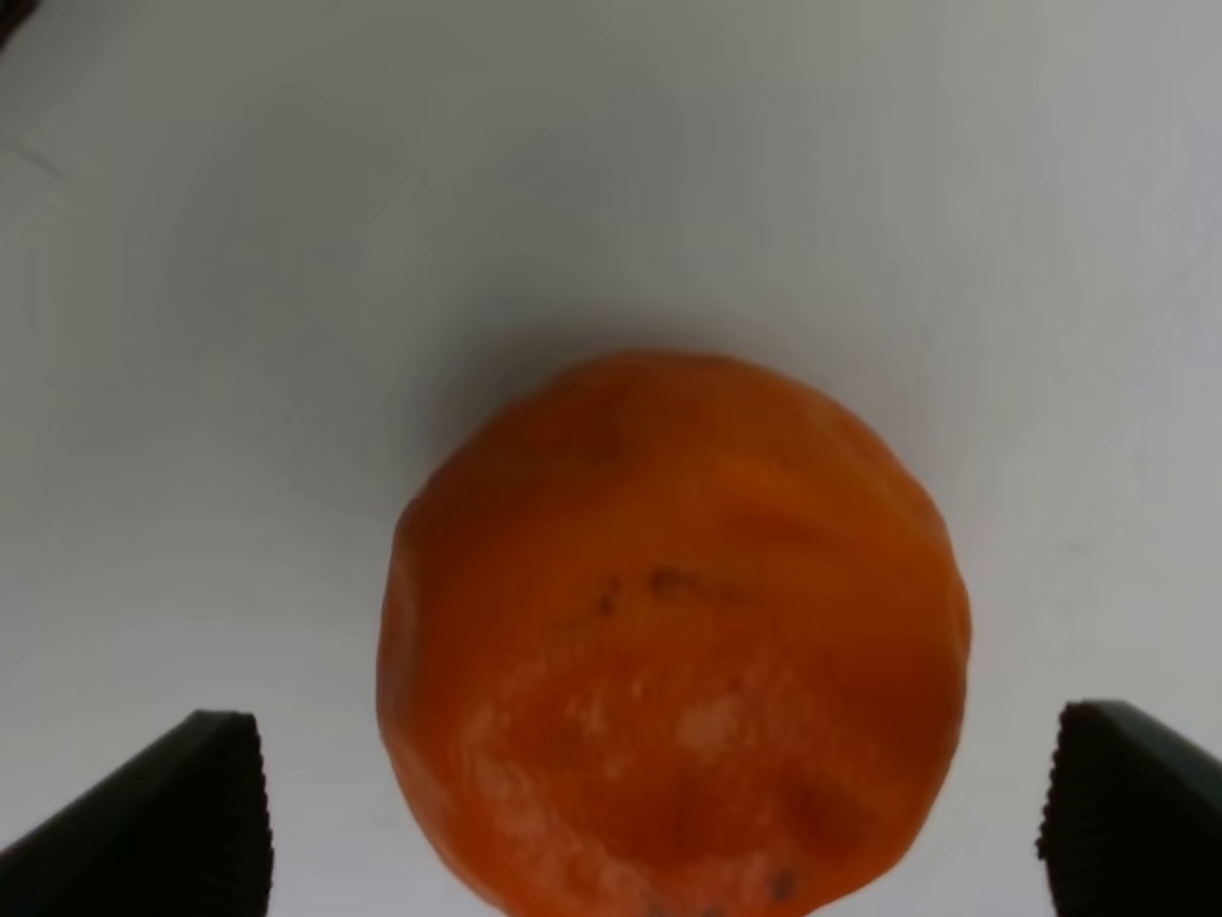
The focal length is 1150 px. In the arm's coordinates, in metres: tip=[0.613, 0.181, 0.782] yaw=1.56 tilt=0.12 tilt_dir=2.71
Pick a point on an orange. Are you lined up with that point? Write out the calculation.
Orange: pixel (676, 629)
Spot straight below the gripper: (651, 741)
Gap right in the image ≈ 0.002 m
Gap up in the image ≈ 0.014 m
Image right, in the arm's axes = (cos(yaw), sin(yaw)) = (cos(1.56), sin(1.56)) = (0.011, 1.000)
Image up, in the arm's axes = (-sin(yaw), cos(yaw)) = (-1.000, 0.011)
Move = gap right × image right + gap up × image up = 0.002 × (0.011, 1.000) + 0.014 × (-1.000, 0.011) = (-0.014, 0.002) m
New position = tip + move = (0.613, 0.181) + (-0.014, 0.002) = (0.599, 0.183) m
Distance to move = √((-0.014)² + 0.002²) = 0.014 m
Lined up (within 0.02 m)? 0.014 < 0.02, so yes
